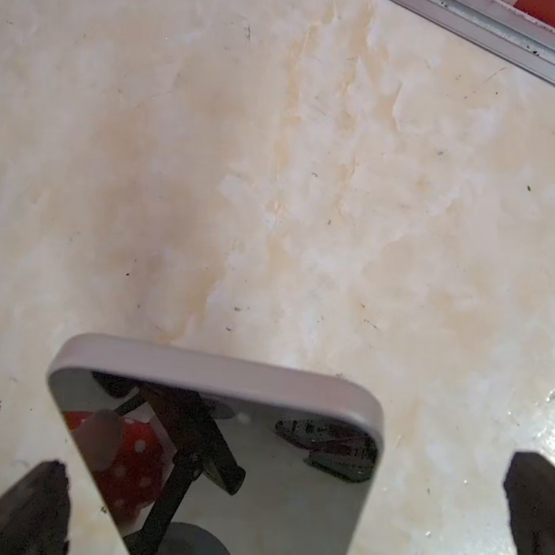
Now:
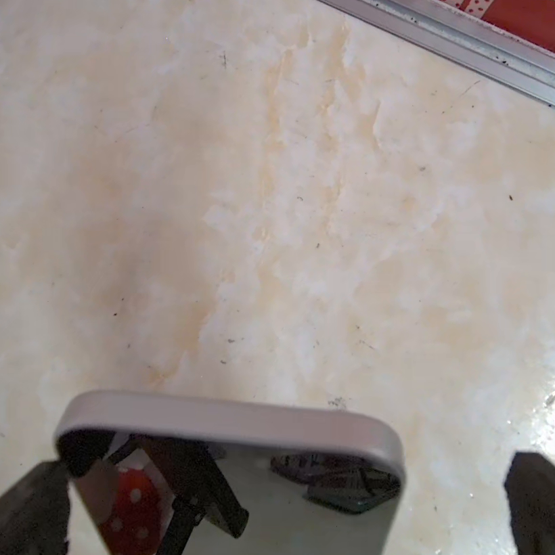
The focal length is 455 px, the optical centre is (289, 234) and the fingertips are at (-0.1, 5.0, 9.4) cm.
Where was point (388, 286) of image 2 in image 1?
[396, 268]
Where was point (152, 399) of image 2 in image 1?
[145, 347]
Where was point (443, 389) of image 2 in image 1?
[445, 375]
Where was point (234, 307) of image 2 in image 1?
[242, 277]
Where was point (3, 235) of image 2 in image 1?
[26, 190]
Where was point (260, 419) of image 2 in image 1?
[249, 376]
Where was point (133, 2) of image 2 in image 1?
out of view
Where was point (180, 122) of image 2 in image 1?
[201, 92]
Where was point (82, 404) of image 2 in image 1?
[76, 345]
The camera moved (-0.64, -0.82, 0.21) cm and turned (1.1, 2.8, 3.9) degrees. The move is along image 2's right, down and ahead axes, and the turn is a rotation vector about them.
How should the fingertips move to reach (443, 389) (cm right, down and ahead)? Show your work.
Match in image 1: (445, 375)
Lens distortion: small, but non-square pixels can throw off triangulation
Depth by eye: about 24.4 cm
Right of the camera: about 8.3 cm
Down from the camera: about 7.8 cm
Offset = (right, down, depth) - fingertips = (8.3, 7.8, 24.4) - (-0.1, 5.0, 9.4) = (8.4, 2.8, 15.0) cm
Between the fingers? no
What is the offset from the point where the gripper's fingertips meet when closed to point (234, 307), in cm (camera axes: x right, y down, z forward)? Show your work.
Match in image 1: (242, 277)
Lens distortion: small, but non-square pixels can throw off triangulation
Depth by eye: about 24.8 cm
Right of the camera: about -3.0 cm
Down from the camera: about 3.7 cm
Offset = (right, down, depth) - fingertips = (-3.0, 3.7, 24.8) - (-0.1, 5.0, 9.4) = (-2.9, -1.3, 15.4) cm
Between the fingers? no
